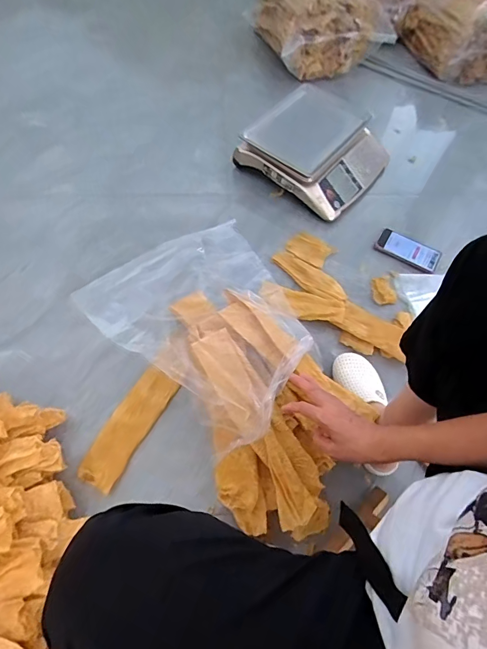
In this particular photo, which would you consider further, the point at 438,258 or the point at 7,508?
the point at 438,258

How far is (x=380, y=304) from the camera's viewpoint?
0.908 meters

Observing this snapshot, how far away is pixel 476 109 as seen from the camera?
4.420 ft

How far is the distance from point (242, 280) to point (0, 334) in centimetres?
54.1

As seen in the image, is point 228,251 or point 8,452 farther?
point 228,251

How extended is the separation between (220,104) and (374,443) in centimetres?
121.3

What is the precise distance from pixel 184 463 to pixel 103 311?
374mm

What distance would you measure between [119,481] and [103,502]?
4.0 cm

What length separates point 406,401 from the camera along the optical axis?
0.650 metres

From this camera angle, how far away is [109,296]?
2.881 ft

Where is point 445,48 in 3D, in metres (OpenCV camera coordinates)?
(0.732, -1.004, 1.383)

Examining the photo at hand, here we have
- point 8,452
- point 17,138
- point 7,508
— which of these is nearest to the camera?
point 7,508

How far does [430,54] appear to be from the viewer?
1.455 metres

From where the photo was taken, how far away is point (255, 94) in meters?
1.248

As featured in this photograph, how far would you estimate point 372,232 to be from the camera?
107.2 cm

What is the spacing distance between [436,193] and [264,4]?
950 millimetres

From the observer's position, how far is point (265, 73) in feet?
4.467

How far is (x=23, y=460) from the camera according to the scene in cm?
60.4

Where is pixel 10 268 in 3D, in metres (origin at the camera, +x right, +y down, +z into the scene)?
(-0.539, -0.129, 0.880)

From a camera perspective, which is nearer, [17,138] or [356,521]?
[356,521]

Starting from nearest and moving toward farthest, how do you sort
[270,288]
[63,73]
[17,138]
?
[270,288] < [17,138] < [63,73]

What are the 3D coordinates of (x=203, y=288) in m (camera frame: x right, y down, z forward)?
(-0.089, -0.080, 0.853)

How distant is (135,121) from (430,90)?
1.086 meters
